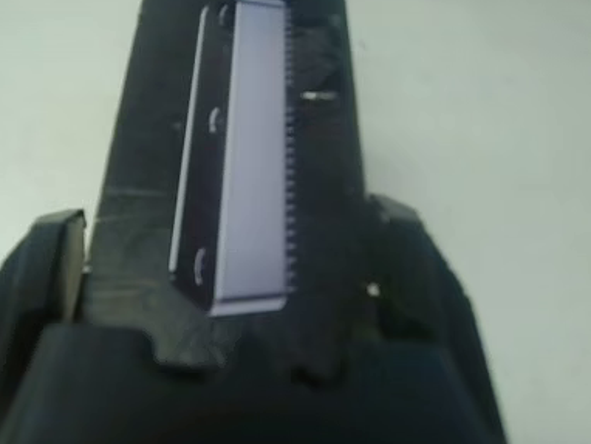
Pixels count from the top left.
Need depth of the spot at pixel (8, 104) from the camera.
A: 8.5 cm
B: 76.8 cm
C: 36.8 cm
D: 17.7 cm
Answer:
D
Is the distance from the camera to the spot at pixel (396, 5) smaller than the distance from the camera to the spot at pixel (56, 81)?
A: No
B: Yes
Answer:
A
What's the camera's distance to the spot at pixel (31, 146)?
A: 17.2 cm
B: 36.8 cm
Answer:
A
